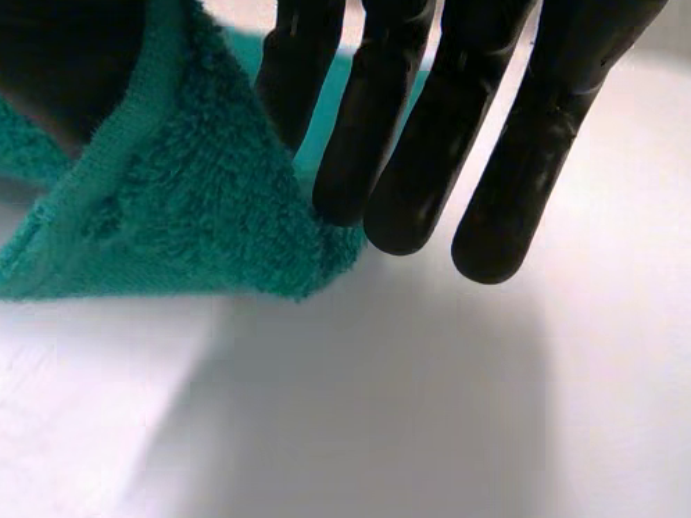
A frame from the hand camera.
measured depth of the surface at (367, 482) - 21.5 cm
real distance the surface at (390, 363) to the surface at (508, 489) - 7.2 cm
the surface at (390, 363) range from camera - 25.5 cm
the surface at (74, 346) z distance from camera - 23.7 cm
depth at the surface at (595, 245) - 33.2 cm
range delta the surface at (673, 52) minus the surface at (508, 489) - 37.2 cm
point-to-point distance the surface at (673, 52)–the surface at (367, 482) - 59.1 cm
